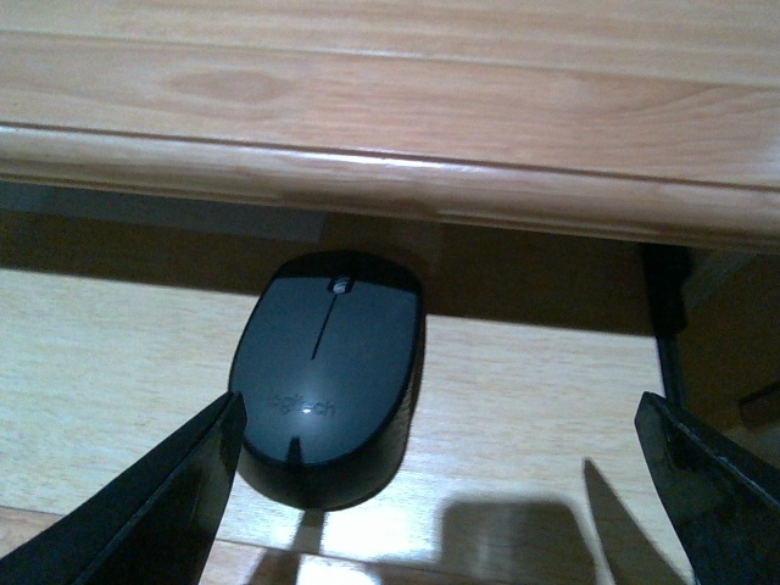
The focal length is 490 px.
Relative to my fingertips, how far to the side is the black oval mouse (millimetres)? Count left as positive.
+29
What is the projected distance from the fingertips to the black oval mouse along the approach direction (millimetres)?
48
